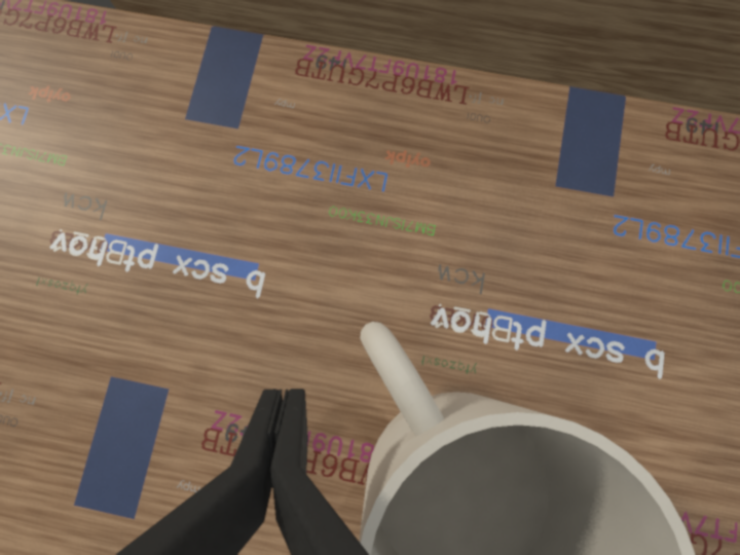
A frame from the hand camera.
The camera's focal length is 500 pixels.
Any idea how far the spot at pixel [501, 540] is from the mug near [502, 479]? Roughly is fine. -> about 1 in
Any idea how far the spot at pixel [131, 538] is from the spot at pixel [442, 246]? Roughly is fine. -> about 8 in
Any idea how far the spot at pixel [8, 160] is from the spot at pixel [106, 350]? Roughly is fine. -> about 4 in
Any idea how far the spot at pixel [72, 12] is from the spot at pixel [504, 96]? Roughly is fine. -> about 9 in
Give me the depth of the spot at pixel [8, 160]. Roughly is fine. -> about 10 in
